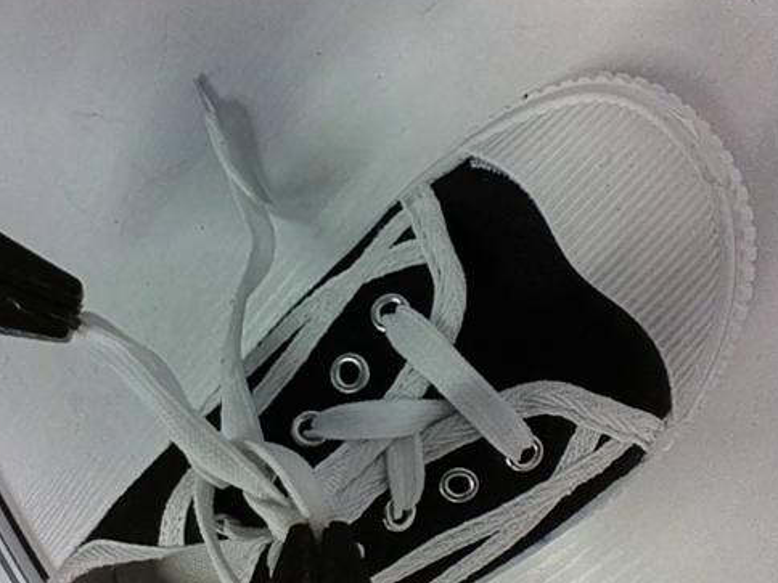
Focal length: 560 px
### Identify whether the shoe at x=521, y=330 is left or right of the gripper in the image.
Right

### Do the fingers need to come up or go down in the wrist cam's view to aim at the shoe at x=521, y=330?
Up

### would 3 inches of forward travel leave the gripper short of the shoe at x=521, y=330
No

